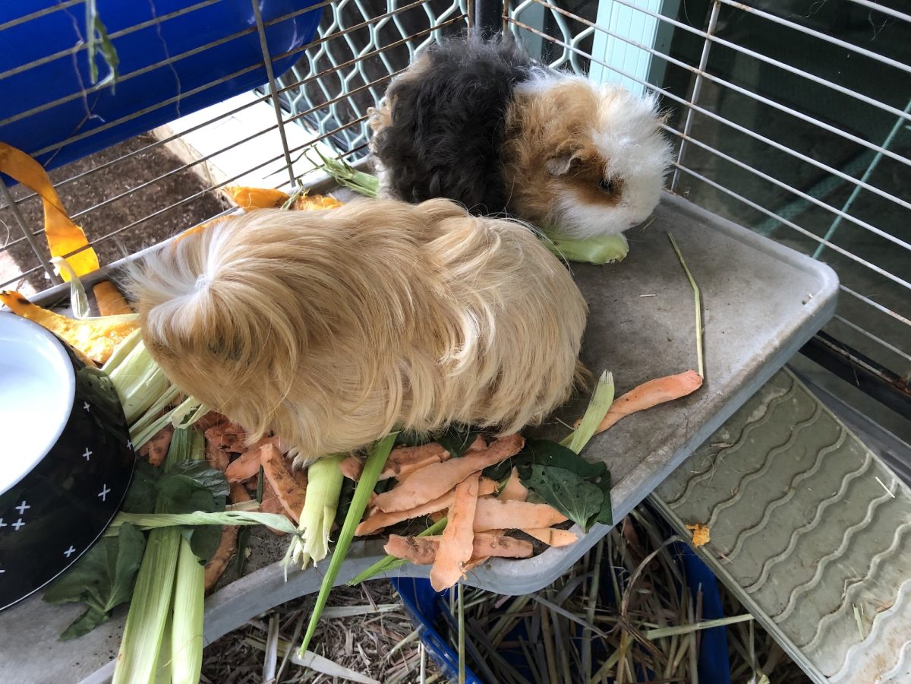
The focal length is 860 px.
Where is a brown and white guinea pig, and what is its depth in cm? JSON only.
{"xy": [364, 323], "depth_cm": 42.0}
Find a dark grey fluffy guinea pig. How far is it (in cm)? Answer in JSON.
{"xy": [518, 138], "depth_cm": 60.5}
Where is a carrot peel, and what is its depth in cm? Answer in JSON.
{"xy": [456, 536], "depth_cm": 46.3}
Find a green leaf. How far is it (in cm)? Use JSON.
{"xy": [99, 579], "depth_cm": 45.1}
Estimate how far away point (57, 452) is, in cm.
41.7
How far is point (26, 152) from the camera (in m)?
0.52
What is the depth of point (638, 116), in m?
0.59
